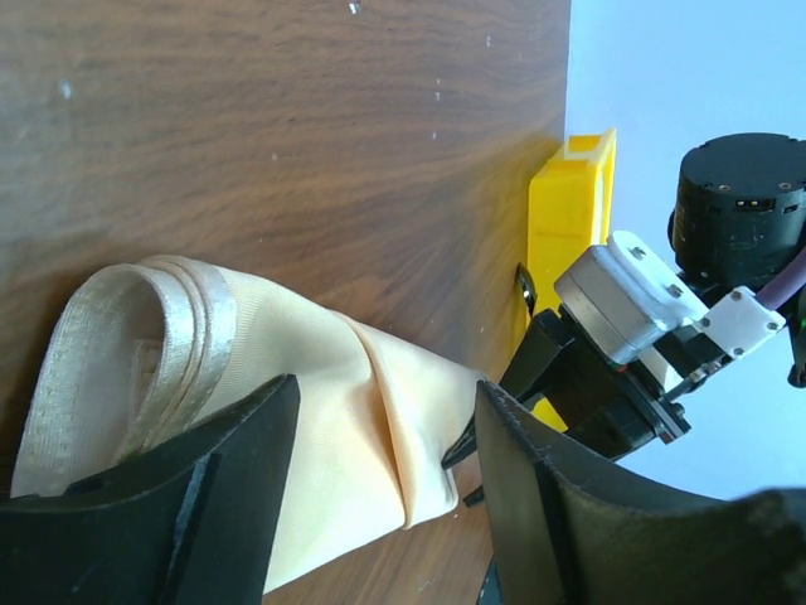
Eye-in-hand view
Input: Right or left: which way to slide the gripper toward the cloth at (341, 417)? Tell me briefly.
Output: From the hand's current position, the cloth at (341, 417) is to the left.
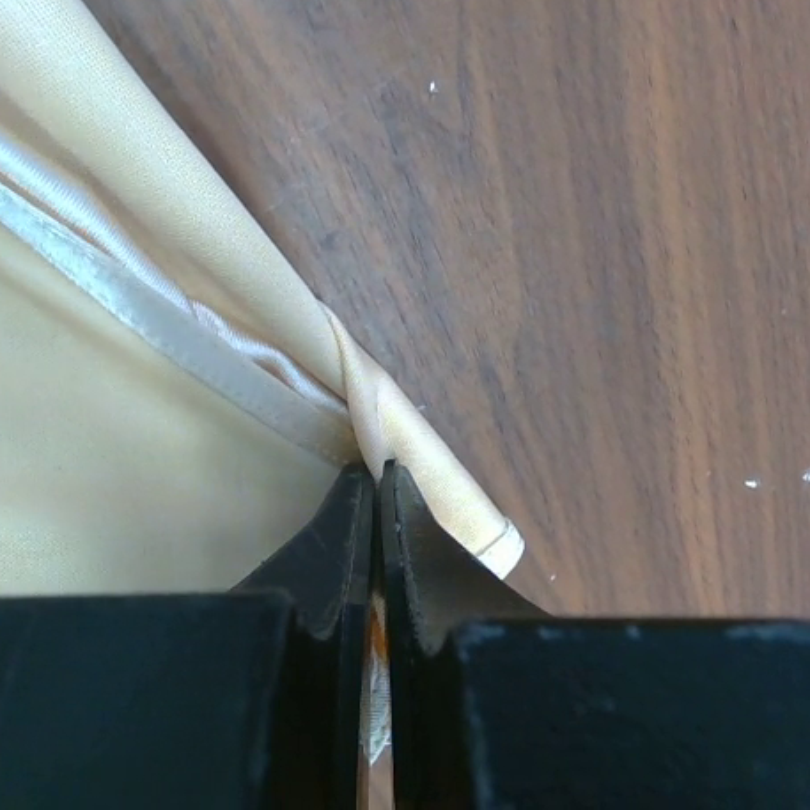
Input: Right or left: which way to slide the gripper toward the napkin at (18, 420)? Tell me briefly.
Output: From the hand's current position, the napkin at (18, 420) is to the left.
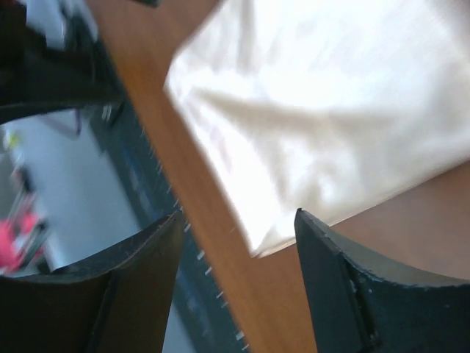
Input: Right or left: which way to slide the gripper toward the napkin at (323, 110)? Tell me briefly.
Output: From the hand's current position, the napkin at (323, 110) is to the right.
